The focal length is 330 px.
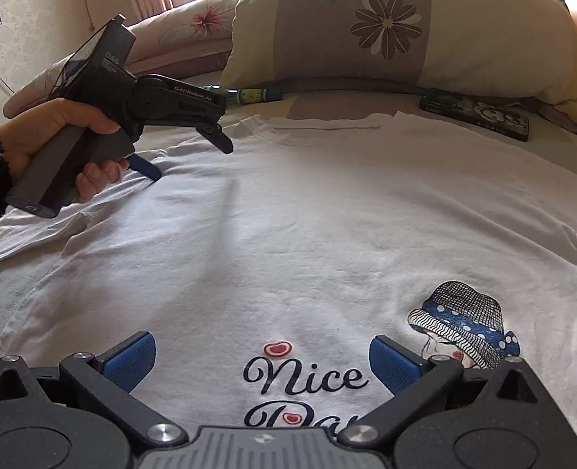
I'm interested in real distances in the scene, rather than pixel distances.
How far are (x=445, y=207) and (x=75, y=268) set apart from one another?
322 millimetres

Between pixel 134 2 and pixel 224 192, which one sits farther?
pixel 134 2

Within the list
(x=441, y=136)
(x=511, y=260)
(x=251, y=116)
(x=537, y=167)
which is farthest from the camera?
(x=251, y=116)

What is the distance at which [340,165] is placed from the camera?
31.4cm

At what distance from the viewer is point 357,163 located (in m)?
0.31

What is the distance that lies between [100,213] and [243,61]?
361 mm

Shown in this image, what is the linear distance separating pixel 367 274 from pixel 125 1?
9.360 feet

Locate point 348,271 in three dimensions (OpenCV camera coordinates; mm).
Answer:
(39, 23, 212)

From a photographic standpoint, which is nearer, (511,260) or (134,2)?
(511,260)

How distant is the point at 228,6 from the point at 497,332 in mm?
794

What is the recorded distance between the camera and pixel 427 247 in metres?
0.22

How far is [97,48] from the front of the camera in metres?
0.20

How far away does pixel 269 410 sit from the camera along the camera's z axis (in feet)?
0.49

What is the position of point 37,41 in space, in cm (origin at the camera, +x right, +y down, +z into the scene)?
(-161.8, -133.9, 146.4)

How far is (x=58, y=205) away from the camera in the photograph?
8.05 inches

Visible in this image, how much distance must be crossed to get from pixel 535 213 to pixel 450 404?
22.1 cm

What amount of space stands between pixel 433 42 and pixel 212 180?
37.5 centimetres

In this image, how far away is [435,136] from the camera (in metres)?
0.34

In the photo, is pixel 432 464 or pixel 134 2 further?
pixel 134 2

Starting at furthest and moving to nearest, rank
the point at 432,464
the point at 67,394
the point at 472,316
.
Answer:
the point at 472,316
the point at 67,394
the point at 432,464

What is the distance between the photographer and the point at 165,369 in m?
0.17

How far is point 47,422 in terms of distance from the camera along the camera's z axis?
46 mm

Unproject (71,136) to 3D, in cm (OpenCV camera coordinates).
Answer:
(-16.3, -7.8, 20.8)
